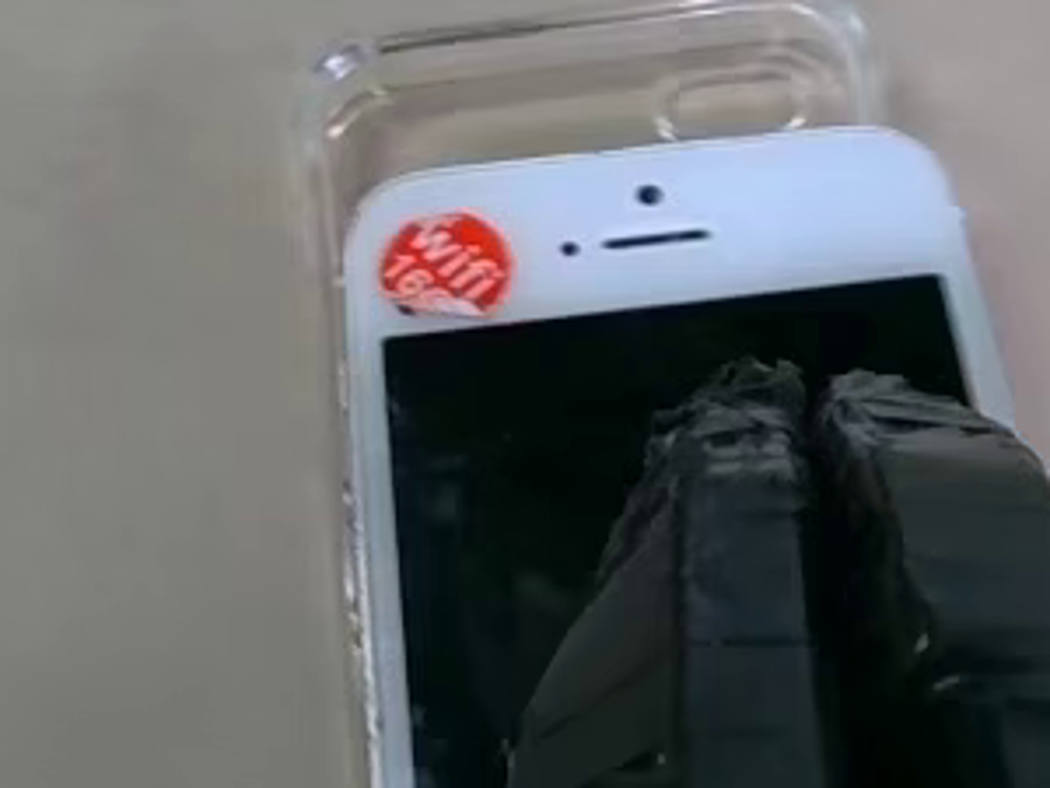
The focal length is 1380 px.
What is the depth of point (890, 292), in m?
0.12
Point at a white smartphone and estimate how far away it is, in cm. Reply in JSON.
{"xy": [533, 302], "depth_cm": 11.8}
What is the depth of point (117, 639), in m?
0.12
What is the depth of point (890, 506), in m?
0.07
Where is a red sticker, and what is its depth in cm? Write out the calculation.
Pixel: (449, 264)
Edge pixels: (383, 264), (512, 264)
Apparent span = 512 − 383 = 129 px
True span ≈ 1.1 cm
Depth = focal length × true span / apparent span = 1380 × 1.1 / 129 = 11.8 cm
